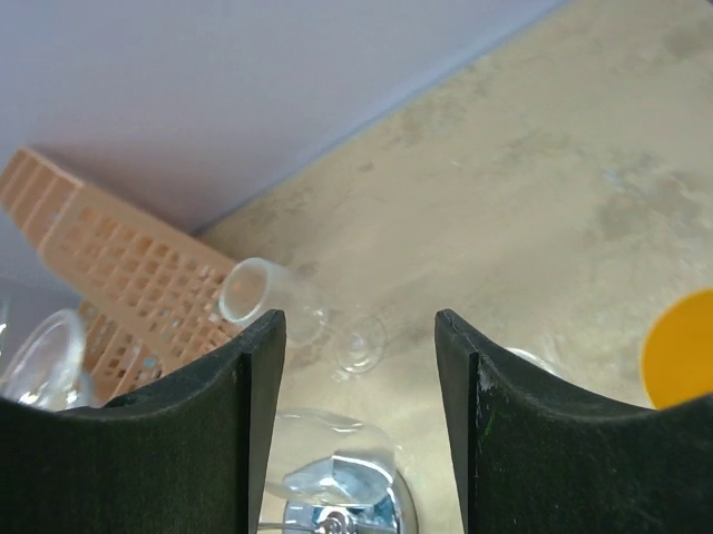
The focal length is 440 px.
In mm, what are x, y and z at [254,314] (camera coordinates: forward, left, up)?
(350, 87, -33)

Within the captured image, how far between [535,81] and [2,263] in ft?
3.155

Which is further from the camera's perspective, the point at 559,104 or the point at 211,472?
the point at 559,104

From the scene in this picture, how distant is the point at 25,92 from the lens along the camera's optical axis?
1.843ft

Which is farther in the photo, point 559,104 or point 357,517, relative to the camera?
point 559,104

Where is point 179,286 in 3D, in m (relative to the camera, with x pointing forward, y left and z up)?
(0.509, 0.215, -0.016)

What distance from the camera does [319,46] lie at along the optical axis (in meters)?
0.562

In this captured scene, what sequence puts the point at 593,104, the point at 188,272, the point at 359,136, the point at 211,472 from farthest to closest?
the point at 359,136
the point at 188,272
the point at 593,104
the point at 211,472

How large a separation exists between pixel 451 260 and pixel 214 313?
302mm

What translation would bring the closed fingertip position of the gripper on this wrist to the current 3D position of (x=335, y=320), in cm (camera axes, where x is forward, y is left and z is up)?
(38.4, 3.3, -4.3)

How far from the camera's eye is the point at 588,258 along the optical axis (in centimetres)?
39.8

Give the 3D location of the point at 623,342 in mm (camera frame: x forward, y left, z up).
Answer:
(358, -214, -57)

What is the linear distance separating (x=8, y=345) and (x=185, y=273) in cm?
56.1

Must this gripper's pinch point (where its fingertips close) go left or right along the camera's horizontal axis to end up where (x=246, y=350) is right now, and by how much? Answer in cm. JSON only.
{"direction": "left", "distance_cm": 2.7}

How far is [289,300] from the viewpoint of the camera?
14.48 inches

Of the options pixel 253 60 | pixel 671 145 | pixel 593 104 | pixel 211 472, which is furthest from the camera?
pixel 253 60

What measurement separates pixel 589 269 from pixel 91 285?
1.589 feet

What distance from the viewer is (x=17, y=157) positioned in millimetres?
609

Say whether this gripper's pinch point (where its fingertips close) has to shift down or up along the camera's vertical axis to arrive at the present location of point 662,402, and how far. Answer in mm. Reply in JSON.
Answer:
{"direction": "down", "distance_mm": 46}

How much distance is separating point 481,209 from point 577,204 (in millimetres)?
97

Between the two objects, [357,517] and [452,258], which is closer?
[357,517]

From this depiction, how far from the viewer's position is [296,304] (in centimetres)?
37.7

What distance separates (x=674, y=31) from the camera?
437 mm

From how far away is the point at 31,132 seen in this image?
2.000 ft

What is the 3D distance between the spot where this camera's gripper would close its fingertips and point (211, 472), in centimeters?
7.9

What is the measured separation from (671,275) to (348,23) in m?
0.456

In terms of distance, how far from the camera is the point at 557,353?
38.2cm
